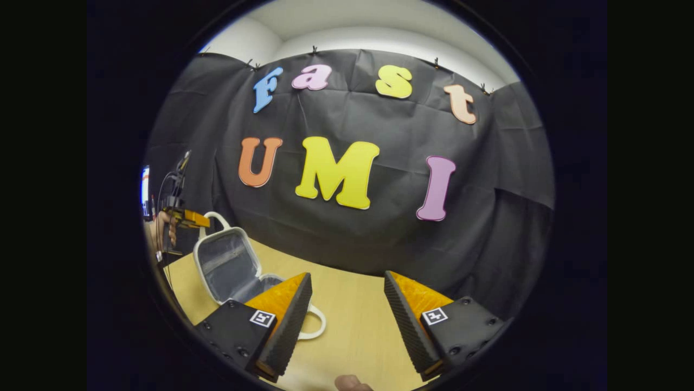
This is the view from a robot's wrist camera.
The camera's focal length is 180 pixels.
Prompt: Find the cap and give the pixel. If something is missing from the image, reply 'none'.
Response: none

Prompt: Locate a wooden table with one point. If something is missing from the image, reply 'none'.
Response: (x=352, y=309)

